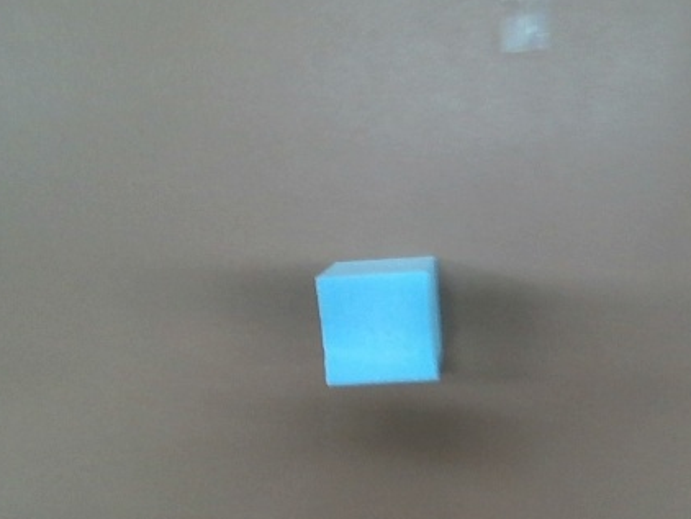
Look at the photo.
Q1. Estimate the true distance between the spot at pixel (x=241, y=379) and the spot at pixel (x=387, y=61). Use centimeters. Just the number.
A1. 21.7

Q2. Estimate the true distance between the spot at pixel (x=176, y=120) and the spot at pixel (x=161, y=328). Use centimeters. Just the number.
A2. 13.1

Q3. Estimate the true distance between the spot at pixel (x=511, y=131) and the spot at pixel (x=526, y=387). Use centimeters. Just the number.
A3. 15.6

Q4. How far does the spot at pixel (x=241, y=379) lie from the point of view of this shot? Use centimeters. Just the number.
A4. 41.7

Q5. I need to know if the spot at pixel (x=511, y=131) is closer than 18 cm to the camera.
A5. no

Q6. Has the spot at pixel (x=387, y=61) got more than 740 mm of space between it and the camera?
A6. no

